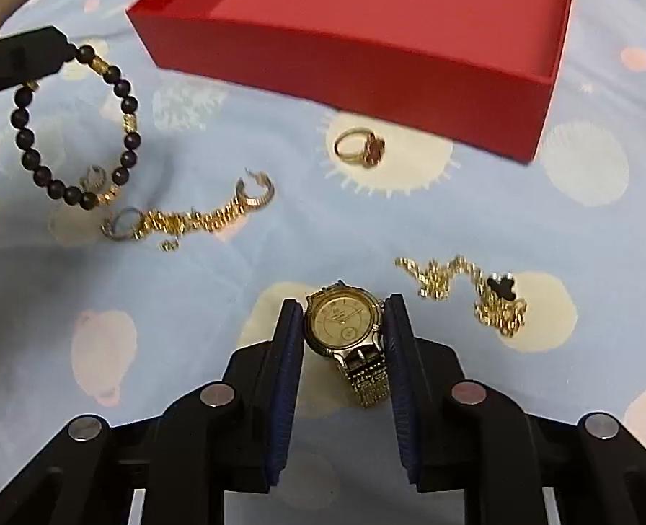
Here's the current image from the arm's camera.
- point (82, 163) z distance from camera: 233 mm
- range the black clover at (502, 288) to point (269, 358): 107 mm
- nearer item, the black clover at (502, 288) vs the gold watch at (344, 317): the gold watch
- shallower of the red tray at (340, 47) and point (59, 2): the red tray at (340, 47)
